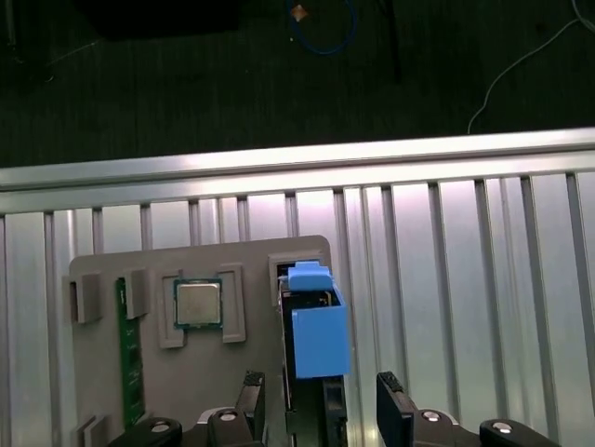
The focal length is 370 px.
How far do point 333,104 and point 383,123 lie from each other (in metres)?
0.17

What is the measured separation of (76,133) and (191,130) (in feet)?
1.18

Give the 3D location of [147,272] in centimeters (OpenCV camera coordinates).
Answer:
(-11.7, 3.5, 28.5)

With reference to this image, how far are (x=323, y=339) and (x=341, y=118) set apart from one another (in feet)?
3.53

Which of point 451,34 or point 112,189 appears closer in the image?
point 112,189

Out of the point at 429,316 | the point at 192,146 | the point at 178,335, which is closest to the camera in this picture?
the point at 178,335

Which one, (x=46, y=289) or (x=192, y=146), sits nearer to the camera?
(x=46, y=289)

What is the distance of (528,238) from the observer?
0.30 meters

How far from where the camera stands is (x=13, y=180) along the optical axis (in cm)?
29.7

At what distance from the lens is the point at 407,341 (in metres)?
0.30

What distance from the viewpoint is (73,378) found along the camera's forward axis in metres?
0.29

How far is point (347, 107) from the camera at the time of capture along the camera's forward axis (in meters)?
1.14

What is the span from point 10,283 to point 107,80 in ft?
3.43

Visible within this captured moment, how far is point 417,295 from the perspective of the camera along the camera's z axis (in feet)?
0.98

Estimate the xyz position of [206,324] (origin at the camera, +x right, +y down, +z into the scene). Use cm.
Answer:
(-6.8, 7.3, 27.7)

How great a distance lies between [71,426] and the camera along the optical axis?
0.28 m

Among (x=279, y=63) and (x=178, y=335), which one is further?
(x=279, y=63)

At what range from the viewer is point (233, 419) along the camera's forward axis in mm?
105

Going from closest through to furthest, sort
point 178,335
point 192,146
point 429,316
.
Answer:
point 178,335 → point 429,316 → point 192,146

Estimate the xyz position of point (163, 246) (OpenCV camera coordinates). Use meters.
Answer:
(-0.108, 0.015, 0.296)

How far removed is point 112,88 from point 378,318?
1168 mm

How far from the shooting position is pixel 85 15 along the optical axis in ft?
3.39

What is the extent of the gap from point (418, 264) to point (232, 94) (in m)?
0.99
